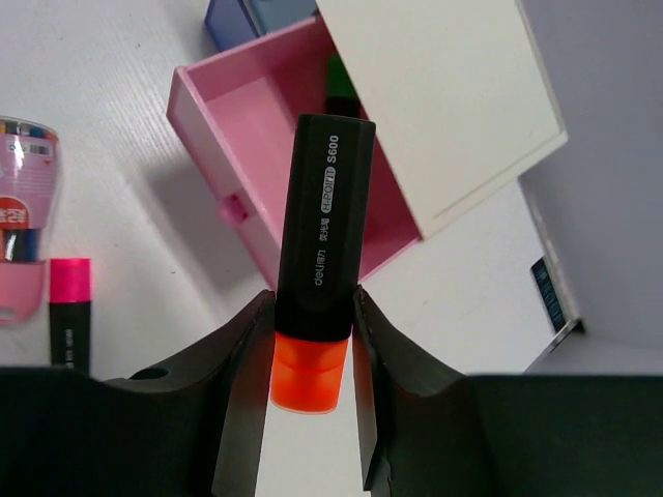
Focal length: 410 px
the orange-capped marker at pixel (333, 155) - width: 0.03 m
distance from camera to the orange-capped marker at pixel (333, 155): 0.14 m
true length of the orange-capped marker at pixel (333, 155): 0.10 m
